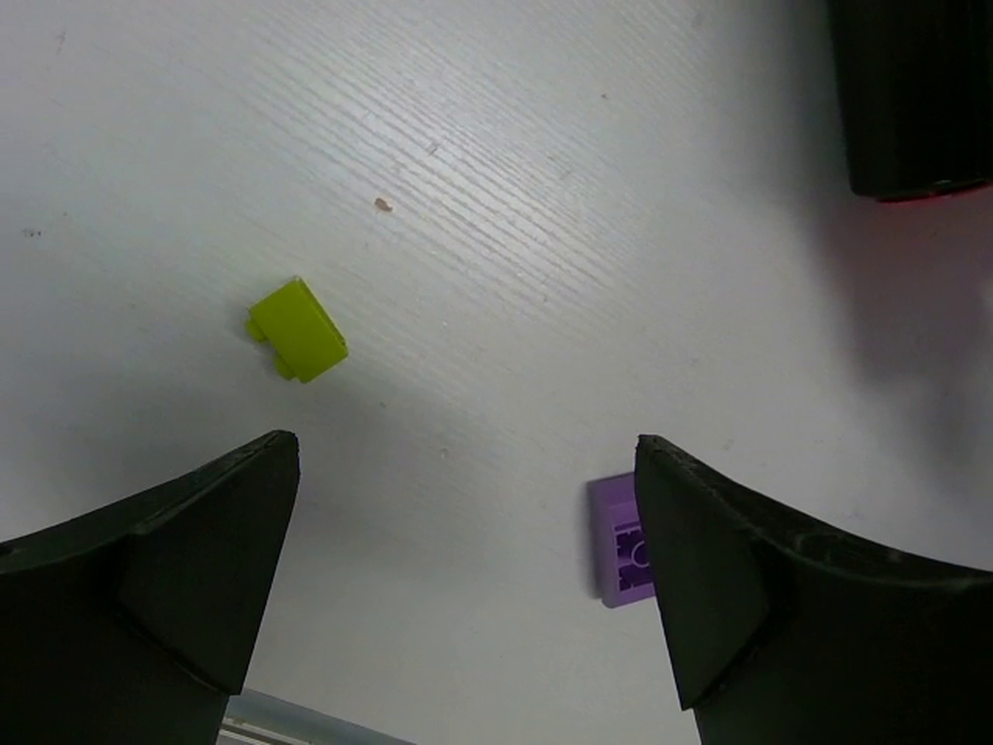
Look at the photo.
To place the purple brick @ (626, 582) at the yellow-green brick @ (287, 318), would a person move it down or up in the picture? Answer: Up.
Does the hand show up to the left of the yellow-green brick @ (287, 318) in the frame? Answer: No.
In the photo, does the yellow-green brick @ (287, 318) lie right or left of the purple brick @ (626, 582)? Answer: Left.
